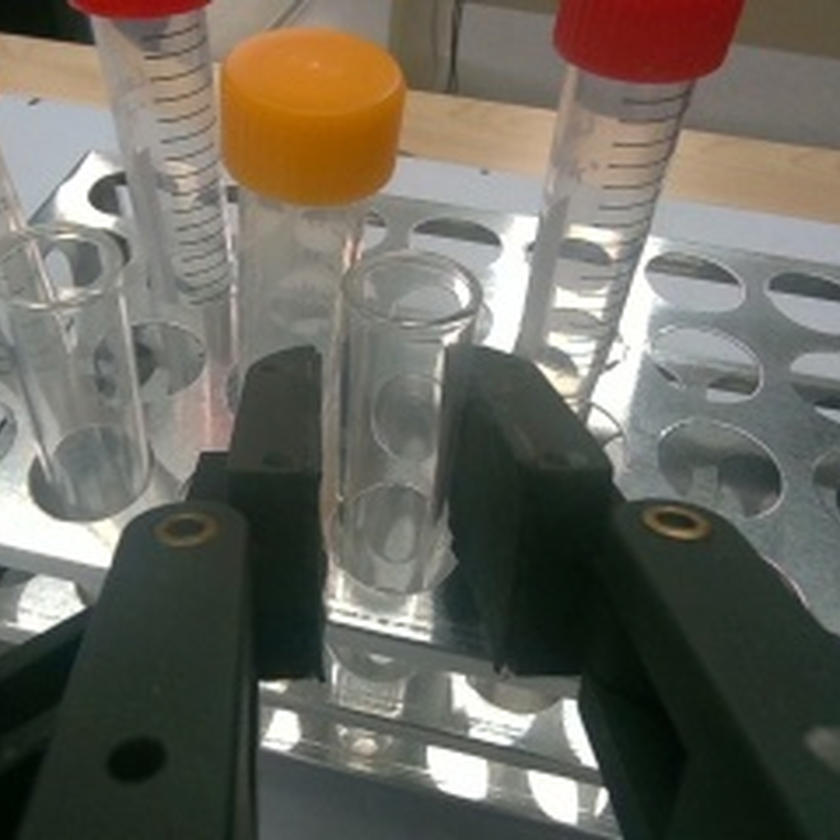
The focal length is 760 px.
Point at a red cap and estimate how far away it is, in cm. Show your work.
Position in the image: (628, 40)
Edges: (558, 42), (729, 42)
Span in pixels = 729 − 558 = 171 px
True span ≈ 2.0 cm
Depth = focal length × true span ÷ span in pixels = 760 × 2.0 ÷ 171 = 8.9 cm
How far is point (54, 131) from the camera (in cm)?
32.2
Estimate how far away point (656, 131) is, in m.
0.10
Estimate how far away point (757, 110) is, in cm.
181.4
